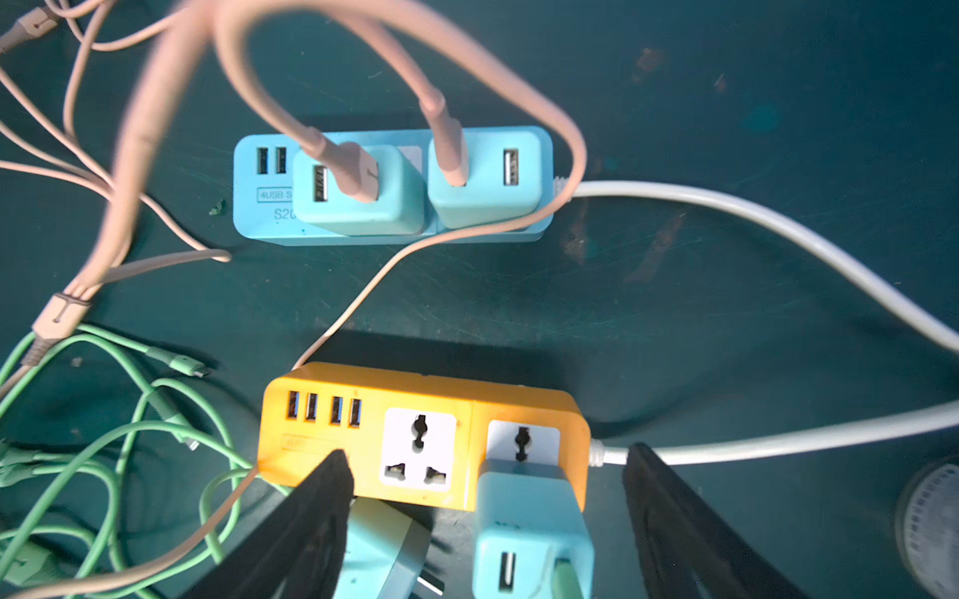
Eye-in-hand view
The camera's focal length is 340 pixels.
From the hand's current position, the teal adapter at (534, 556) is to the right.
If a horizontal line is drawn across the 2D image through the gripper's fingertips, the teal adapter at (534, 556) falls below it.
